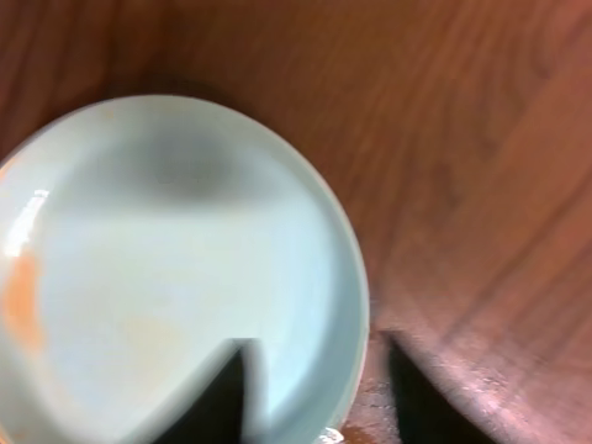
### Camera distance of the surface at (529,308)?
22.1 cm

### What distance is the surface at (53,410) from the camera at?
20.7 cm

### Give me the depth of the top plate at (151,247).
21.3 cm

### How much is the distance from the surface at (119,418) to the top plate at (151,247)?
9.2 cm

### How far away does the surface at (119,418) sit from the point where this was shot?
21.3 cm

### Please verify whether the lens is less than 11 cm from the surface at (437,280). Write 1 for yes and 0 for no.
0

